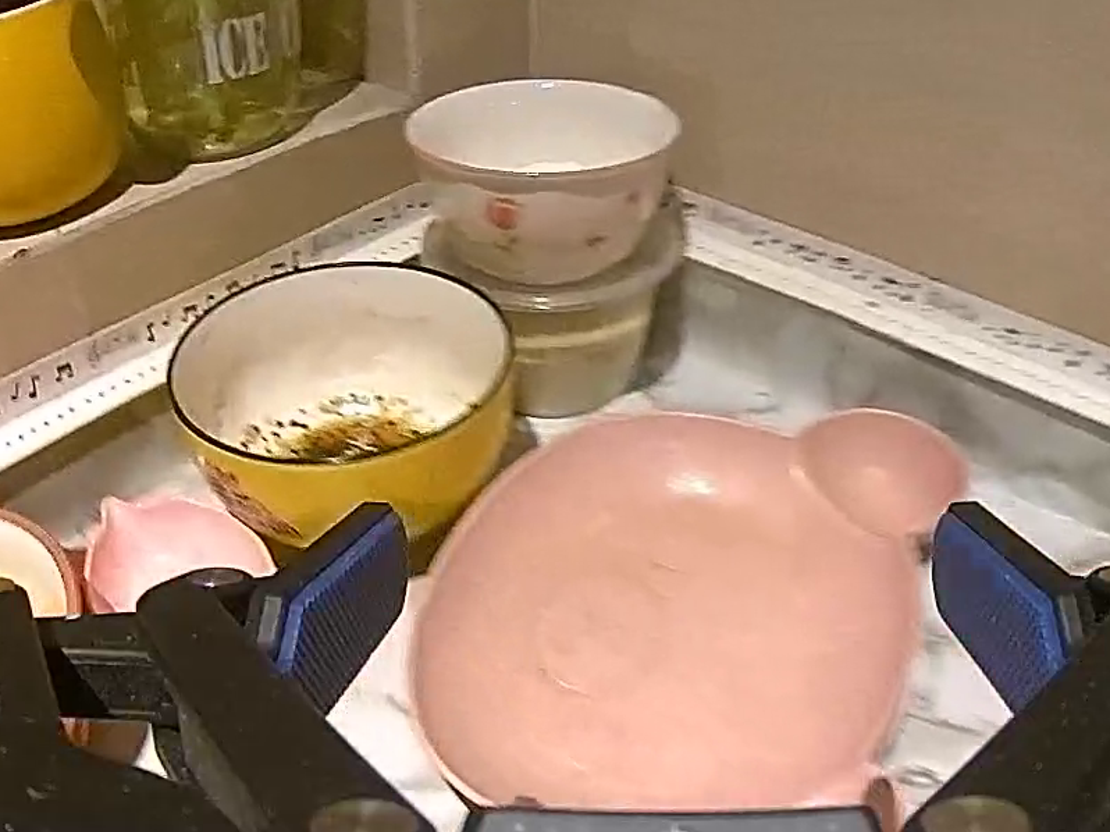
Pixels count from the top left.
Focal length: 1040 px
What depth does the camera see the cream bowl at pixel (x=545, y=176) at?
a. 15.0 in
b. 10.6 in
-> a
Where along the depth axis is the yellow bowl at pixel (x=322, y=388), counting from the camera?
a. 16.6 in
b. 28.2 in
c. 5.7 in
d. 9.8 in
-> a
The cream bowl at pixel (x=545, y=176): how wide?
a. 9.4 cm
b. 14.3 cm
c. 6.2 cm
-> a
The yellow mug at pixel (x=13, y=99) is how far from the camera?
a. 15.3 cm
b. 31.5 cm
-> b
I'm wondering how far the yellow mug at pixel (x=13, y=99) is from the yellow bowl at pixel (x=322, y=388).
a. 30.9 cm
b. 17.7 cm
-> b
